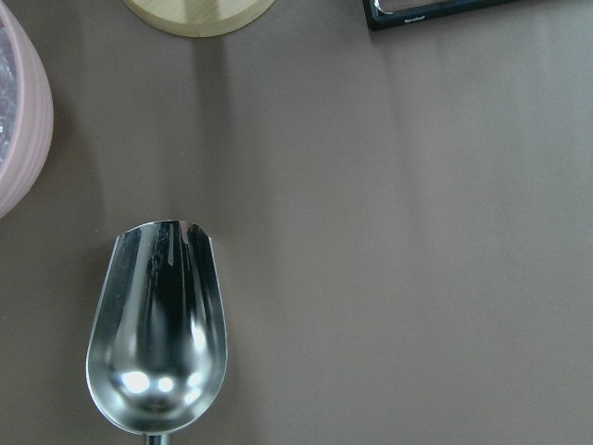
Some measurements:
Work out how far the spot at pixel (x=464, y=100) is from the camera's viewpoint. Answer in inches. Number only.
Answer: 13.6
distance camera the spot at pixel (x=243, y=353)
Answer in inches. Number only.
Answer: 13.4
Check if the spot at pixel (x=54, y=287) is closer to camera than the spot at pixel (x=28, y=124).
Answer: nope
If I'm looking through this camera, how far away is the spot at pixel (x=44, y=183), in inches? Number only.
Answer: 13.4
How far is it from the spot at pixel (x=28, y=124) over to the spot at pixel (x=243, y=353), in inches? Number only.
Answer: 8.6
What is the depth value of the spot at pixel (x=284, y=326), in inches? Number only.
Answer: 13.4
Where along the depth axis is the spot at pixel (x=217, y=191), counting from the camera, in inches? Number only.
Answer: 13.5
